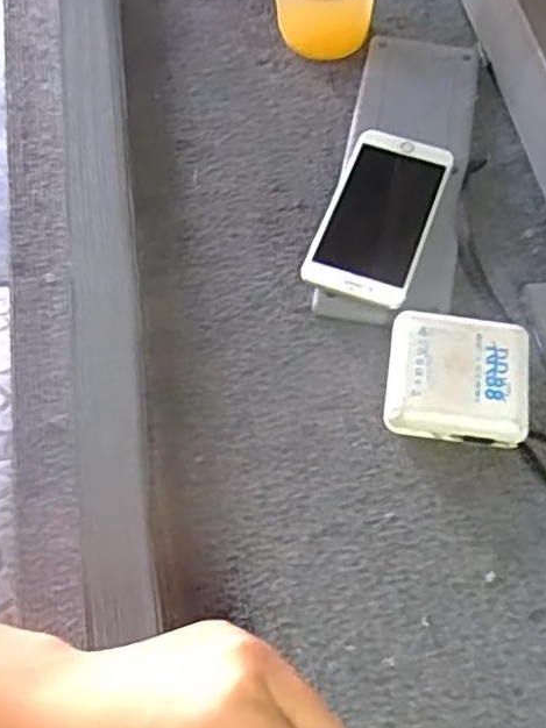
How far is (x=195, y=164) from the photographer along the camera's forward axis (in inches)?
24.35

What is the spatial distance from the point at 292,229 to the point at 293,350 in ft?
0.342

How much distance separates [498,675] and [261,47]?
54.2cm

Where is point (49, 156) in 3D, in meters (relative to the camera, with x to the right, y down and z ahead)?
(-0.175, -0.164, 0.620)

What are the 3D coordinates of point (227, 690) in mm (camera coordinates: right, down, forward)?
(-16, 117, 275)

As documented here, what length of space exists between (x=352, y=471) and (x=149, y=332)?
0.173 meters

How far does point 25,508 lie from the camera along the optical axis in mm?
489

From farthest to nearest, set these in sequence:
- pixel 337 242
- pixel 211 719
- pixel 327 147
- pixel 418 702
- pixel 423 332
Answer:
pixel 327 147 → pixel 337 242 → pixel 423 332 → pixel 418 702 → pixel 211 719

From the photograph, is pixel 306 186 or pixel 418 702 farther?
pixel 306 186

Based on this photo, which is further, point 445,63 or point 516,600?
point 445,63

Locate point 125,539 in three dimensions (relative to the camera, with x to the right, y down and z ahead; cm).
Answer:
(-8.7, 10.4, 46.0)

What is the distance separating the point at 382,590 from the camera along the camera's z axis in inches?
17.93

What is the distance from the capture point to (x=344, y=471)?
49.0 centimetres

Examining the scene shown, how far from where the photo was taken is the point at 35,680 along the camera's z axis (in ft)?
0.981

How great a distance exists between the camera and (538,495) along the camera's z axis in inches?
18.78

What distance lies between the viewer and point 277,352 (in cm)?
53.6

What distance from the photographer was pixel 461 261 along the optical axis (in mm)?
564

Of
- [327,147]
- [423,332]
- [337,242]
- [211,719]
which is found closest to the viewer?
[211,719]

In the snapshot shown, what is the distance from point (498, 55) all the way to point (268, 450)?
0.393 metres

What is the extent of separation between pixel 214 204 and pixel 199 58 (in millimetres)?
167

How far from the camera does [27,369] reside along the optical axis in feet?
1.758

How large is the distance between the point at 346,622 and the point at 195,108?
1.416 ft
